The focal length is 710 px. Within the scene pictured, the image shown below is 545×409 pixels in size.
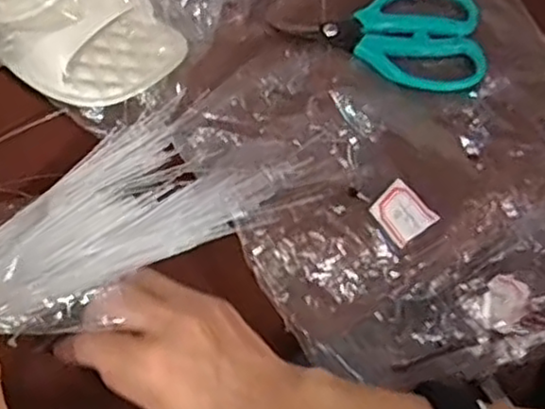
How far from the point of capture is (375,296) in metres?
0.417

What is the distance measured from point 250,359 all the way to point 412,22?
0.286 m

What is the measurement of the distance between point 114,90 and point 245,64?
0.095 metres

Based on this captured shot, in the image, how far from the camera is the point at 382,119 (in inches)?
18.69

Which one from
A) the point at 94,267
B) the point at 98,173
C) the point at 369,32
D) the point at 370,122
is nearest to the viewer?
the point at 94,267

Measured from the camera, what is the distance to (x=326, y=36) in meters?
0.504

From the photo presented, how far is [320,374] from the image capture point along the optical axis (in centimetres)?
36.5

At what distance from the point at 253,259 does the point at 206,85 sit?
5.59 inches

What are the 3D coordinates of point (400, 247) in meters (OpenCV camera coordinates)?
(0.071, 0.025, 0.432)

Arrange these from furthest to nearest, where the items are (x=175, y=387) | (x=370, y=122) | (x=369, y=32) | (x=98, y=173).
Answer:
(x=369, y=32), (x=370, y=122), (x=98, y=173), (x=175, y=387)

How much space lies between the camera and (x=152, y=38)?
0.472m

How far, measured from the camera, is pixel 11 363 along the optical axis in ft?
1.274

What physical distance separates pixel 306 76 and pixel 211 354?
8.77 inches

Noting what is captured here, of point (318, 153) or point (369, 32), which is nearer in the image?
point (318, 153)

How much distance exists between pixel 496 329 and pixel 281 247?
16.3 cm

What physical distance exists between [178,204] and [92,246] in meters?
0.054

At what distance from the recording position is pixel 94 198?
402 mm

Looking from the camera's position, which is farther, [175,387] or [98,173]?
[98,173]

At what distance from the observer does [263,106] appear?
470 mm

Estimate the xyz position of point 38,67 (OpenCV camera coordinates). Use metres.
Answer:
(-0.150, -0.089, 0.440)

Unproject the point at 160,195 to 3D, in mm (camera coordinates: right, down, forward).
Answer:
(-65, -5, 403)

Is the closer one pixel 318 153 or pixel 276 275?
pixel 276 275

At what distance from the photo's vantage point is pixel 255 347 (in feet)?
1.168
